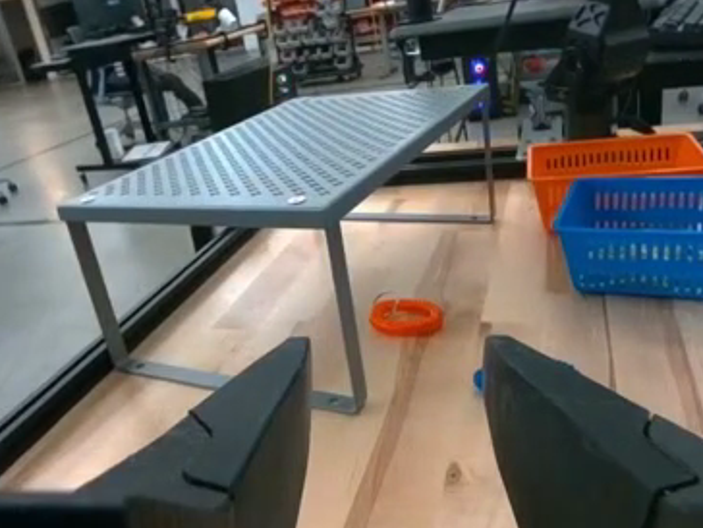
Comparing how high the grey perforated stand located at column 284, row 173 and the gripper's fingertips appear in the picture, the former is higher.
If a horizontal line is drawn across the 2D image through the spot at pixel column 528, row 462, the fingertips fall above it.
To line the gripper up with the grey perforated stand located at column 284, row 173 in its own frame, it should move 50 millimetres to the left and 37 millimetres down.
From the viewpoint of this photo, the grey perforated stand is 408 millimetres away.
